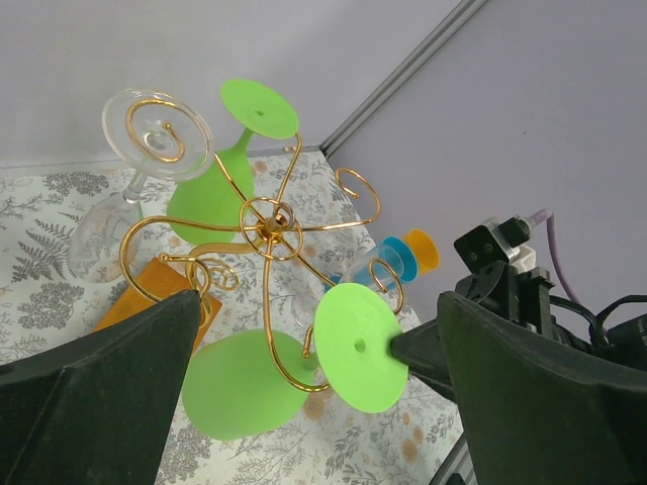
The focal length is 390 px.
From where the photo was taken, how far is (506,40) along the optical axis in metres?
0.712

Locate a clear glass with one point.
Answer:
(96, 237)

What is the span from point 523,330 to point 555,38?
0.761 m

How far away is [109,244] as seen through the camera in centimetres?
34.6

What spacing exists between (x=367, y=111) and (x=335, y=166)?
0.557 ft

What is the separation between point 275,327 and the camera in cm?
65.2

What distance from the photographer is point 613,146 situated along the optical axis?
2.124 feet

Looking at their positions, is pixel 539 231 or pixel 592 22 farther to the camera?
pixel 539 231

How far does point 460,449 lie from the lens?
30.94 inches

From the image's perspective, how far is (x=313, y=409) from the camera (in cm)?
62.3

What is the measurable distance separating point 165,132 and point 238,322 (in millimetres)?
405

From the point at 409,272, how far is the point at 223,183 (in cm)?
40.2

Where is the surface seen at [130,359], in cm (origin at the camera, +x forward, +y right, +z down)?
(9.7, -4.8, 2.8)

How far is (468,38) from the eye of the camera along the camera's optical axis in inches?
29.59

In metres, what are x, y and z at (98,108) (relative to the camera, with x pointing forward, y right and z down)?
(0.507, -0.296, -0.181)

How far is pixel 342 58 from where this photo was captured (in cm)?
69.1

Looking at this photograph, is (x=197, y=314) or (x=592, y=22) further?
(x=592, y=22)

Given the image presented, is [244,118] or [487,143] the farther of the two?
[487,143]
